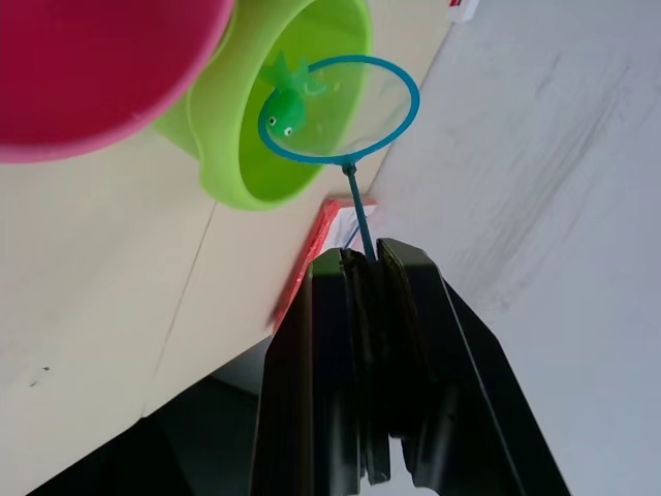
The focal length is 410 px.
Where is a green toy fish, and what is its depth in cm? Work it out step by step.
Pixel: (285, 111)
Endpoints: (265, 112), (309, 72)
Span in pixels = sqrt((309 - 265)^2 + (112 - 72)^2) = 59 px
True span ≈ 2.7 cm
Depth = focal length * true span / span in pixels = 410 * 2.7 / 59 = 18.8 cm
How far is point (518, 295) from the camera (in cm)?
63.3
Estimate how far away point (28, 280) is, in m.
0.229
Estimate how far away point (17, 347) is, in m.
0.251
